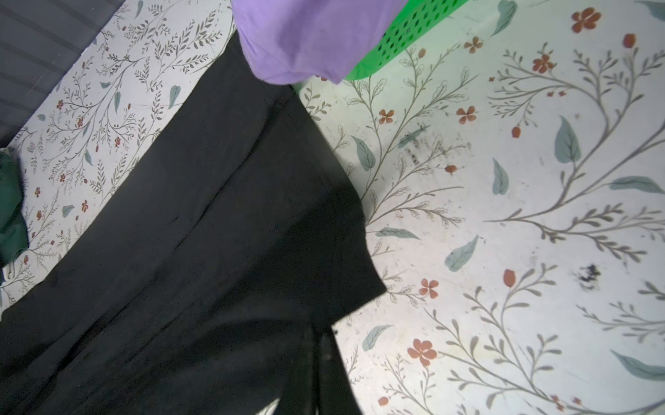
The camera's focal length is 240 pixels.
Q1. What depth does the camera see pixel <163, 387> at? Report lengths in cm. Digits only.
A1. 24.9

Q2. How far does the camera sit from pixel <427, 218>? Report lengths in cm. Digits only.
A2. 19.8

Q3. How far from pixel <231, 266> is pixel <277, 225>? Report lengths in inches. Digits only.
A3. 2.6

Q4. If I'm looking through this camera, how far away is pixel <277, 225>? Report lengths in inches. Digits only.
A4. 9.1

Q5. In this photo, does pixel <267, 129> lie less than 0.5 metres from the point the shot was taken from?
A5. Yes.

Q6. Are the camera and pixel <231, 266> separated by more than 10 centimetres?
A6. Yes.

